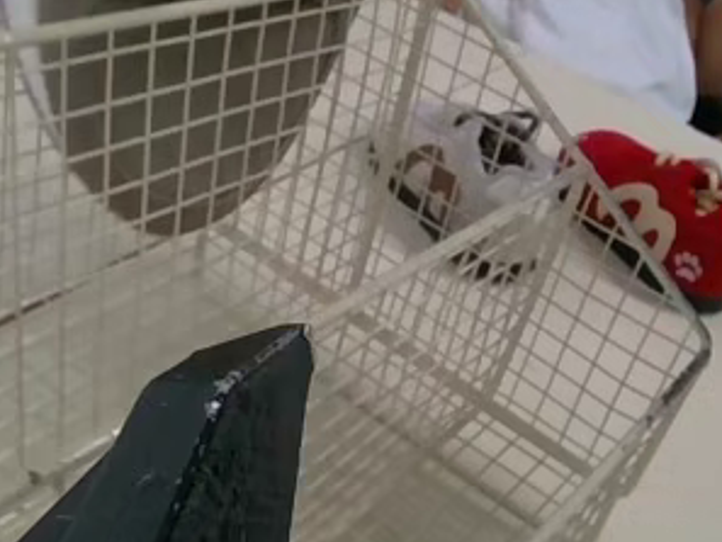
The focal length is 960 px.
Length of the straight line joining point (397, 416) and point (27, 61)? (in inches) 8.4
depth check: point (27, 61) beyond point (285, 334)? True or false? True.
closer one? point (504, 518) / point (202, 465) point (202, 465)
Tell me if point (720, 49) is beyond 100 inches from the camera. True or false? False.
